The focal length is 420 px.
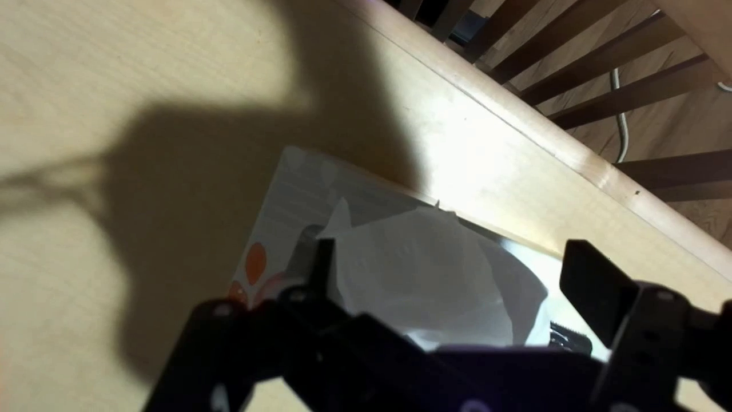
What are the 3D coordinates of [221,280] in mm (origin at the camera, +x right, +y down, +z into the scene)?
(-124, 61, 351)

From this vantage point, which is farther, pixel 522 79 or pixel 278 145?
pixel 522 79

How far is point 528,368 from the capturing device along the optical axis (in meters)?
0.090

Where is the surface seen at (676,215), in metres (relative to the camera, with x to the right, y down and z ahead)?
(0.263, 0.007, 0.359)

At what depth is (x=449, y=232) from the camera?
0.650 feet

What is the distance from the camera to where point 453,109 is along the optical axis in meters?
0.338

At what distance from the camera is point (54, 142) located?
0.332m

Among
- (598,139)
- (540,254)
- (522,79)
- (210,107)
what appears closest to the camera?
(540,254)

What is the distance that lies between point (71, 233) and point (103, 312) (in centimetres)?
7.1

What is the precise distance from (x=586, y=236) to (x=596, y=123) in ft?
3.093

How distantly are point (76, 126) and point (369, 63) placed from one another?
23.5 centimetres

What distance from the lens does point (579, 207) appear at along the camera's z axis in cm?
35.3

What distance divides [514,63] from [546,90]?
0.047 metres

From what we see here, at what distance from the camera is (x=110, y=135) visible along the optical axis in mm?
332

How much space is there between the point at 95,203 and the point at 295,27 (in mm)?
214

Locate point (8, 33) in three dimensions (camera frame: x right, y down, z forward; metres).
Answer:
(-0.275, -0.133, 0.321)

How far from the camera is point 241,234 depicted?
1.136ft

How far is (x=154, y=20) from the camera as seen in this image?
322 millimetres

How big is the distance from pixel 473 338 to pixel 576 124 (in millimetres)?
376

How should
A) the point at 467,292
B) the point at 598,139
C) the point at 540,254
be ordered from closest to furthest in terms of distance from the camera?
the point at 467,292 < the point at 540,254 < the point at 598,139

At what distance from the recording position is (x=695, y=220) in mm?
1181

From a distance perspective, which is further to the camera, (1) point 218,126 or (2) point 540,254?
(1) point 218,126
